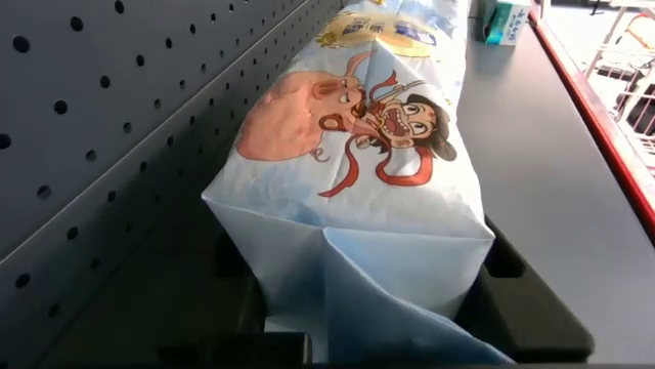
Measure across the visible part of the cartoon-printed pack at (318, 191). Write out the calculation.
Real size ≈ 6.8 cm
Edge pixels: (207, 203), (476, 176)
Apparent size = √((476 - 207)² + (203 - 176)²) = 270 px
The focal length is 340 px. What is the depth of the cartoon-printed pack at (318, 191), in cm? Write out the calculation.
Distance from the camera = focal length · real size / apparent size = 340 · 6.8 / 270 = 8.6 cm
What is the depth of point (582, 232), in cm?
20.1
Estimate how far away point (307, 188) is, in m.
0.082
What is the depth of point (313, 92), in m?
0.108
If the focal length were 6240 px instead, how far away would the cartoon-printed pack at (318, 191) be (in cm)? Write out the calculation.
Distance from the camera = focal length · real size / apparent size = 6240 · 6.8 / 270 = 157.2 cm
